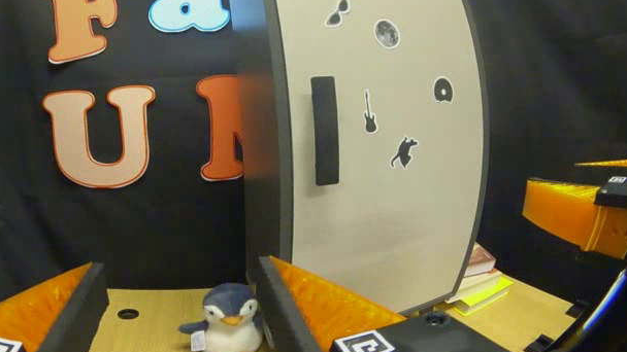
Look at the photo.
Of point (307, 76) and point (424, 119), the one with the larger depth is point (424, 119).
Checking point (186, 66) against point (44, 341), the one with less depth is point (44, 341).
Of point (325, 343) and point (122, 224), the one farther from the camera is point (122, 224).
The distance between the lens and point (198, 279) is 989 millimeters.
